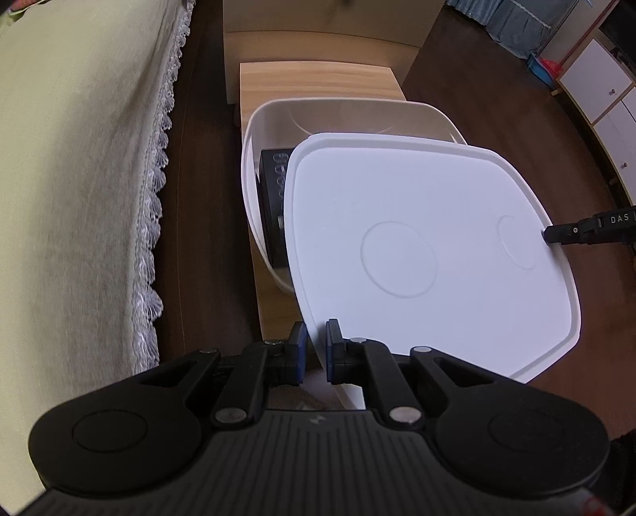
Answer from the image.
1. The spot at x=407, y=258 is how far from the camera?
Roughly 196 millimeters
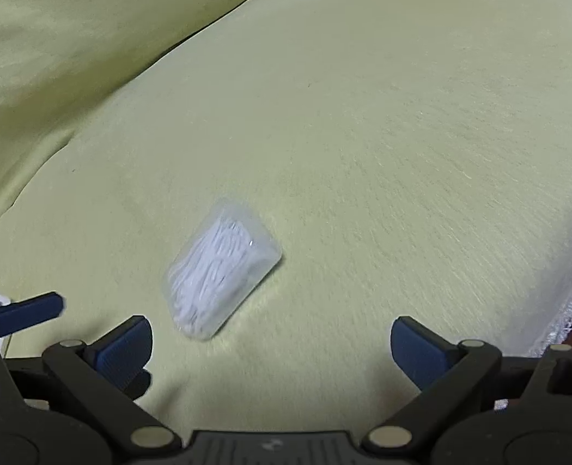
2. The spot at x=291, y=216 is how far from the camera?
Roughly 307 millimeters
